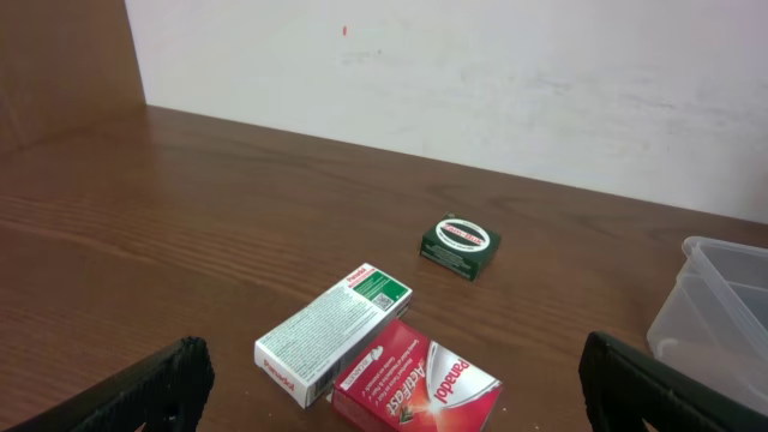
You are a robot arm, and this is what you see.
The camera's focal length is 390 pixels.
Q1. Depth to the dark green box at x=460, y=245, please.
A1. 38.3 centimeters or so.

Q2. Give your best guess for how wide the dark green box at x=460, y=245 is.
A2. Probably around 6.6 centimeters.

